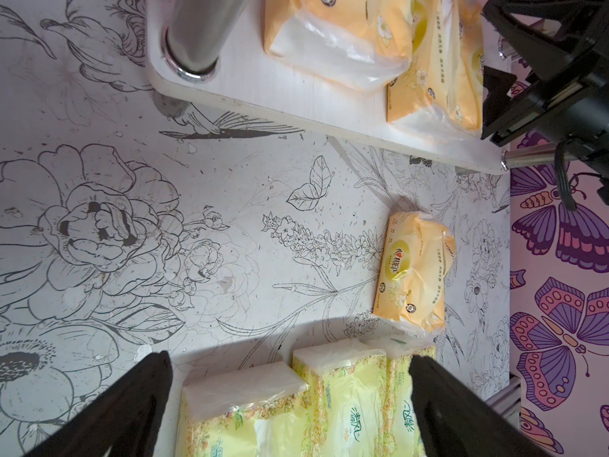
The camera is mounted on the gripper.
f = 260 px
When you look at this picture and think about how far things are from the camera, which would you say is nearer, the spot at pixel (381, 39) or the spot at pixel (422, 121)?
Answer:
The spot at pixel (381, 39).
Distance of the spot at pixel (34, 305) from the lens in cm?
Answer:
14.3 centimeters.
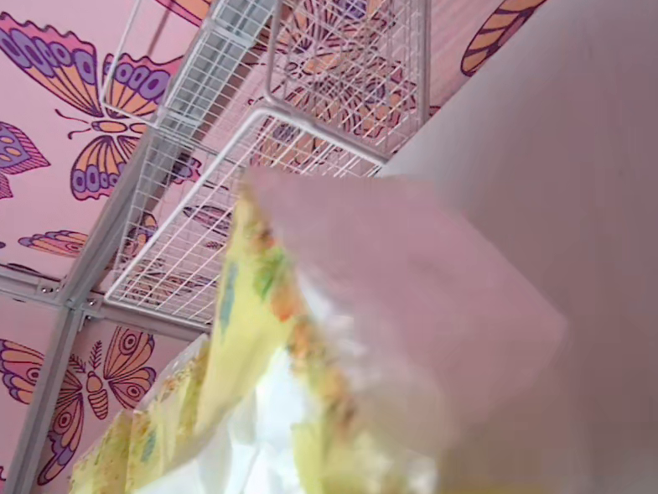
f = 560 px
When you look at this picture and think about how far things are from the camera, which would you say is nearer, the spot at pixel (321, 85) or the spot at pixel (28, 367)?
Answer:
The spot at pixel (321, 85).
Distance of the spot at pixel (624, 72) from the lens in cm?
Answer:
14.5 centimeters.
